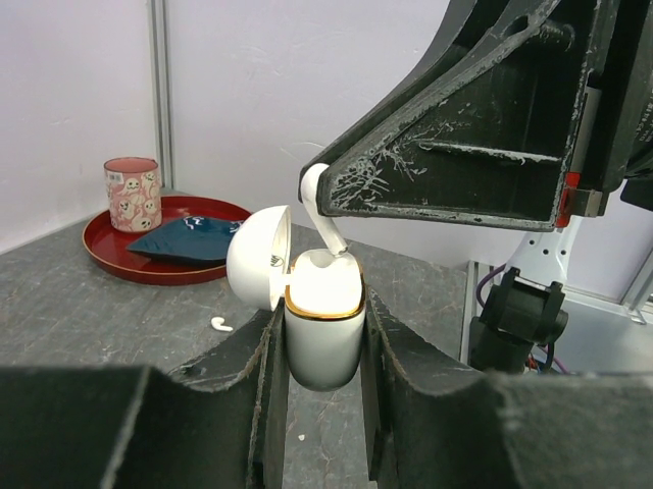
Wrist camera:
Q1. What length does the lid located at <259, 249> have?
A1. 0.031 m.

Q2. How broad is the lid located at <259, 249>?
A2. 0.019 m.

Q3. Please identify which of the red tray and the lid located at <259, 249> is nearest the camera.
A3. The lid.

